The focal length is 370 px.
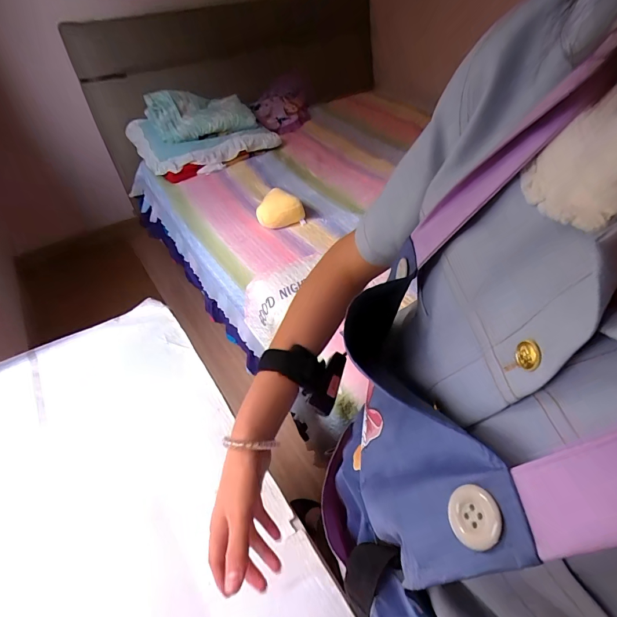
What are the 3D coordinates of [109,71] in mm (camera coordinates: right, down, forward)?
(-797, -951, 1466)

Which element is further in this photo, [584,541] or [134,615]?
[134,615]

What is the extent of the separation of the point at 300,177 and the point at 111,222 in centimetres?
133.0

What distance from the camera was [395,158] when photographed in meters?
2.245

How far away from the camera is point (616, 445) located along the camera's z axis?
124mm

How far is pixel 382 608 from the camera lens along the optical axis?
352 millimetres

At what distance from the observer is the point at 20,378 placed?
0.716 m

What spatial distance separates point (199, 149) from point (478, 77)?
2137 millimetres

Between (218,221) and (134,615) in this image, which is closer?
(134,615)

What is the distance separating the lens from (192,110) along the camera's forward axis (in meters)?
1.983

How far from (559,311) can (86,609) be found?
65.2 cm

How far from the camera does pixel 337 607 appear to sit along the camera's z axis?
450 mm

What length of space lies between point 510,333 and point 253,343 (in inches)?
49.63

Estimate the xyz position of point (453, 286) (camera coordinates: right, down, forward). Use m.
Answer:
(0.087, -0.013, 0.219)

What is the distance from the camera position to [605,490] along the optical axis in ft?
0.404

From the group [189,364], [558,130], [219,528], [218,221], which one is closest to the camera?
[558,130]

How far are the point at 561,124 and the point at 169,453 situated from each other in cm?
66.6

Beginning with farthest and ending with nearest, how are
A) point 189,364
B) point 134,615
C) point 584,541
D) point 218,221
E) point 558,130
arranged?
point 218,221
point 189,364
point 134,615
point 558,130
point 584,541

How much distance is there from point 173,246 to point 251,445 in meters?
1.834

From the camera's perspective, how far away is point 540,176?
178mm

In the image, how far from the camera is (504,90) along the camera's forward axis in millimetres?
197

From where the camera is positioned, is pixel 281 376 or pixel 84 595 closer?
pixel 281 376

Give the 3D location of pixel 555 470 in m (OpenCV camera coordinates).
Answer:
(0.092, 0.061, 0.137)
